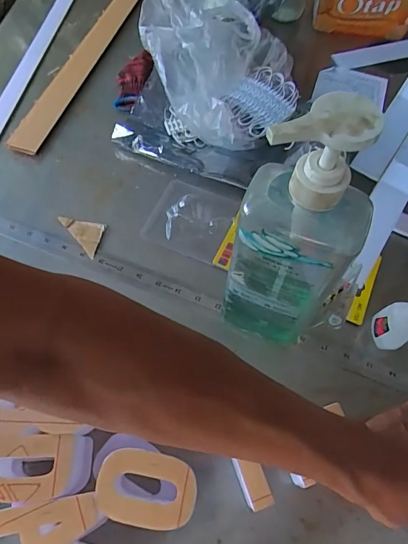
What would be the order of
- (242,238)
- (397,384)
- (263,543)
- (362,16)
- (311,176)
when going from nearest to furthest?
1. (311,176)
2. (242,238)
3. (263,543)
4. (397,384)
5. (362,16)

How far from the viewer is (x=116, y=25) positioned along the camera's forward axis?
2.274ft

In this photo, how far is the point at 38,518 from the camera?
332 millimetres

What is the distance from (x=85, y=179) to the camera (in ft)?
1.839

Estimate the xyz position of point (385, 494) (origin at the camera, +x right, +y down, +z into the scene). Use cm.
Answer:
(12.8, 15.7, 28.4)

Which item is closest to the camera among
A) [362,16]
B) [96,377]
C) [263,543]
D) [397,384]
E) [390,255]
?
[96,377]

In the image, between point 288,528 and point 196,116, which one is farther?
point 196,116

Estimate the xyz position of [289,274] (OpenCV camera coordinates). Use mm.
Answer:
(66, 2, 311)

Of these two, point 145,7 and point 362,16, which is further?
point 362,16

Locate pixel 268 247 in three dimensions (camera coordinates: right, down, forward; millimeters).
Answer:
(46, -18, 292)

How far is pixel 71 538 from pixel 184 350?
8.59 inches

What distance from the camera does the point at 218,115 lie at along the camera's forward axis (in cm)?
52.8

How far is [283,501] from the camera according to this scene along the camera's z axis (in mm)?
379

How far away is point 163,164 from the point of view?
55.4 cm

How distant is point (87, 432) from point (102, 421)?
19.8cm

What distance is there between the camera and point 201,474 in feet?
1.265

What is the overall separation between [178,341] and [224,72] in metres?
0.459

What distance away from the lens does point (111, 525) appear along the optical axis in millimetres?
373

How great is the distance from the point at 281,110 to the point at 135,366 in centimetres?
45.1

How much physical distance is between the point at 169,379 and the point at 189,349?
0.078 ft

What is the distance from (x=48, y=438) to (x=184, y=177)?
0.349m

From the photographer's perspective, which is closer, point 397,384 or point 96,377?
point 96,377

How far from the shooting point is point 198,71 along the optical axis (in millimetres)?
537
